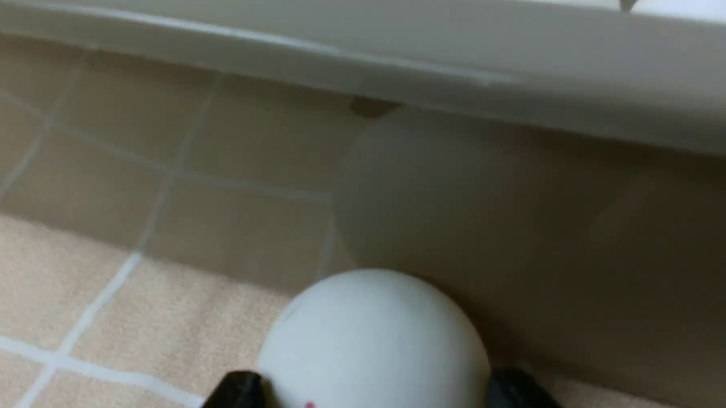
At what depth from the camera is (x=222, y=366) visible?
15.4 cm

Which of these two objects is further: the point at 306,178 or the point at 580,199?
the point at 306,178

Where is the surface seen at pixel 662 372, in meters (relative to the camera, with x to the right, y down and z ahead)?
(0.051, 0.029, 0.124)

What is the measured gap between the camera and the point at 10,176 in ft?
0.532

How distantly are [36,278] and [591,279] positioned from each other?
5.18 inches

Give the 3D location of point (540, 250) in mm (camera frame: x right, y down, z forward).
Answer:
(25, 7, 103)

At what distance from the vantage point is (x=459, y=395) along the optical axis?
111mm

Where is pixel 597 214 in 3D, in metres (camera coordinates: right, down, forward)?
(0.029, 0.001, 0.090)

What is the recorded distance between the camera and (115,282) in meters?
0.172

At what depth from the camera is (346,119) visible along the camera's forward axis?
0.301 feet

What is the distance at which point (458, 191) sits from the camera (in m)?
0.097

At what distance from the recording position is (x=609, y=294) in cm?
10.7

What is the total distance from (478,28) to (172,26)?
0.032m

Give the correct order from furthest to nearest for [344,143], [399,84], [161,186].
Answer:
[161,186] → [344,143] → [399,84]

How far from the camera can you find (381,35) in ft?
0.235

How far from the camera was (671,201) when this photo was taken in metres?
0.083

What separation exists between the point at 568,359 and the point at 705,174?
0.065m

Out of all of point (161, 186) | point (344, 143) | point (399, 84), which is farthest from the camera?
point (161, 186)

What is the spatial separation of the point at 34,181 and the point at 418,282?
3.58 inches

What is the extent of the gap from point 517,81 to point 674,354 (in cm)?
7.1

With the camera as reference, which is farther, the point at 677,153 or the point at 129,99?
the point at 129,99

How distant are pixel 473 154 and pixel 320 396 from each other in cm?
4.4
